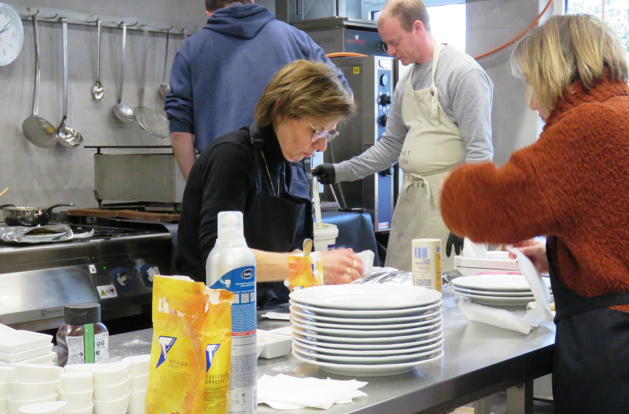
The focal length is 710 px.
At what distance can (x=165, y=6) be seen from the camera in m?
3.99

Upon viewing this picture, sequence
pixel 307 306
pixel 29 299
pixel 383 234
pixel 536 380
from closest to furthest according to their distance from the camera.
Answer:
pixel 307 306, pixel 29 299, pixel 536 380, pixel 383 234

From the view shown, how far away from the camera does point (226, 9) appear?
2.81 meters

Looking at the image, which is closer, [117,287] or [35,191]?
[117,287]

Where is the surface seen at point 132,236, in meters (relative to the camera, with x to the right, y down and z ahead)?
(-0.69, 0.11, 2.70)

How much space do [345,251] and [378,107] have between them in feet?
8.01

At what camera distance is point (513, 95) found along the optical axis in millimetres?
4733

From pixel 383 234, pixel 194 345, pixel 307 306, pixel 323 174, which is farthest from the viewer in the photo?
pixel 383 234

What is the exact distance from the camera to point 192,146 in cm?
291

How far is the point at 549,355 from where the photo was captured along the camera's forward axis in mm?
1425

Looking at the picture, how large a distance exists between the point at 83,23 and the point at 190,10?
740 millimetres

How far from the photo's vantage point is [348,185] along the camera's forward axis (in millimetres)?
4091

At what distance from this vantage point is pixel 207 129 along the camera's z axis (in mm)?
2833

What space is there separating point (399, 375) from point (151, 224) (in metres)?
1.91

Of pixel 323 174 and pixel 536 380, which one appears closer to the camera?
pixel 323 174

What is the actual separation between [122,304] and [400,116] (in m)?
1.55

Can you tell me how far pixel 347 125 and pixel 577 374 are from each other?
2806 mm

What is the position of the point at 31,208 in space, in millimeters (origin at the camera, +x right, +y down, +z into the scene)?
(-1096, 6, 2755)

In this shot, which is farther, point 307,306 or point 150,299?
point 150,299

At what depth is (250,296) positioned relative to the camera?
997 mm

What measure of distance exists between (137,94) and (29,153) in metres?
0.72

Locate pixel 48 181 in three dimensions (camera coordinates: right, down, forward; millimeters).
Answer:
(-1285, -121, 3434)

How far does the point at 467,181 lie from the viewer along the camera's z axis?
1.30 m
